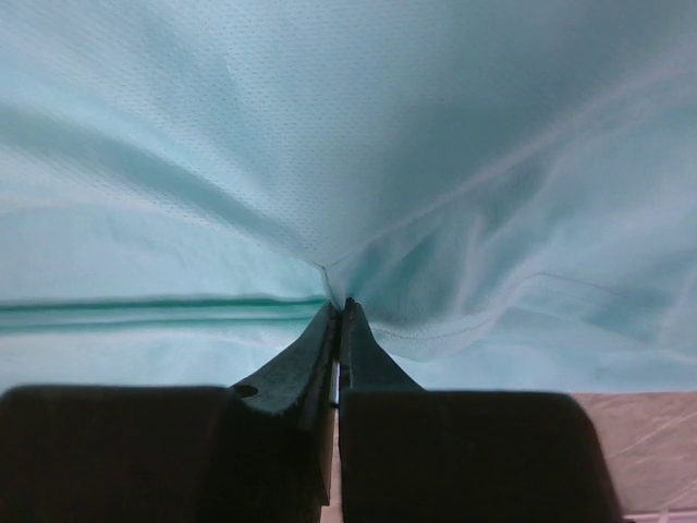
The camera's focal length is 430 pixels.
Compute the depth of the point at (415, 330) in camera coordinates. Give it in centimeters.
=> The z-distance from the camera to the point at (415, 330) is 18.0 cm.
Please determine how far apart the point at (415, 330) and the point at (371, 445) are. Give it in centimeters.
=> From the point at (415, 330) to the point at (371, 445) it is 15.1 cm.
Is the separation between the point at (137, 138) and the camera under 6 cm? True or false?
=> False
